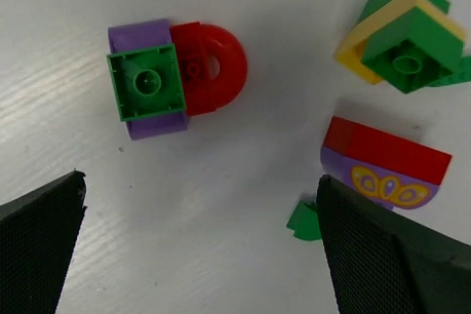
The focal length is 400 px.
A horizontal line sweeps up the photo from the bottom edge. Which of the green lego seen at (147, 82) or the purple lego seen at (388, 188) does it touch first?

the purple lego

To make space for a caption beside the green brick seen at (414, 51), away from the green lego seen at (147, 82), should the image be padded on the left or right edge?

right

Tap the purple lego seen at (388, 188) on its left side, camera view. Does the purple lego seen at (388, 188) end up closer or farther, relative to the green lego seen at (147, 82)?

farther

If the purple lego seen at (388, 188) were pushed a little toward the right edge of the frame, would it get farther from the centre?

yes

